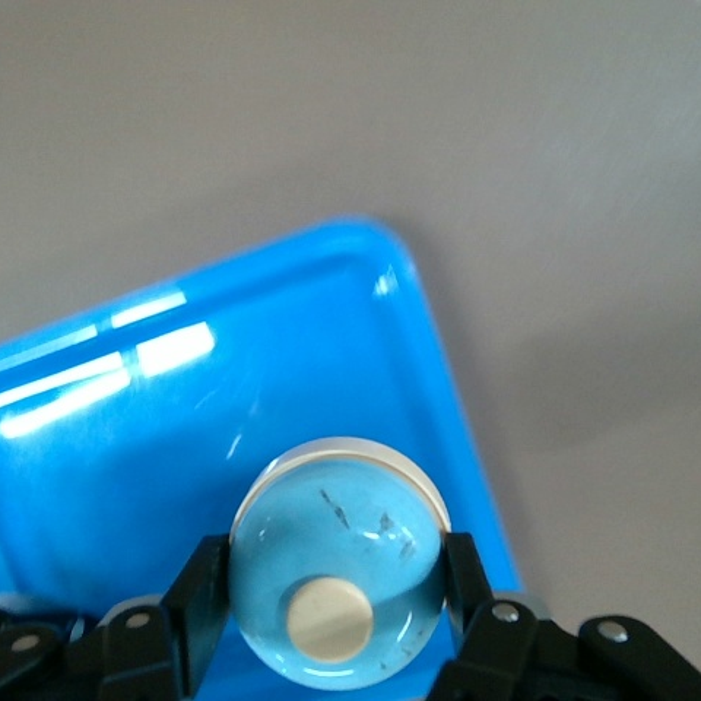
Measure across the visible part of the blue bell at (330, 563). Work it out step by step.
Actual size ~ 5.2 cm
Endpoints: (231, 557), (442, 570)
Apparent size = sqrt((442 - 231)**2 + (570 - 557)**2) = 211 px
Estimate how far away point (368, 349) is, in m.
0.321
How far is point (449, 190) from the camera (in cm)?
31.0
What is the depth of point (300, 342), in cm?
32.3
